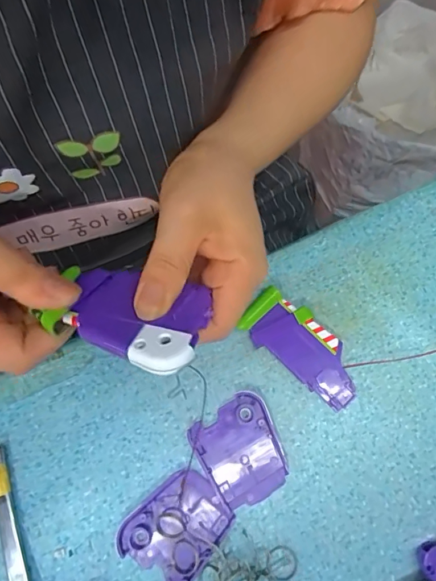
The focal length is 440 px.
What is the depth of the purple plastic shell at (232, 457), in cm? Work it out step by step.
Opposite edges: (218, 409), (272, 493)
Actual size ≈ 6.4 cm
Size in pixels = √((272 − 218)² + (493 − 409)²) = 100 px
Distance from the camera = focal length × actual size ÷ size in pixels = 440 × 6.4 ÷ 100 = 28.2 cm
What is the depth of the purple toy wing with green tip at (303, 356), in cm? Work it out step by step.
Opposite edges: (246, 309), (355, 396)
Actual size ≈ 9.4 cm
Size in pixels = √((355 − 246)² + (396 − 309)²) = 139 px
Distance from the camera = focal length × actual size ÷ size in pixels = 440 × 9.4 ÷ 139 = 29.8 cm
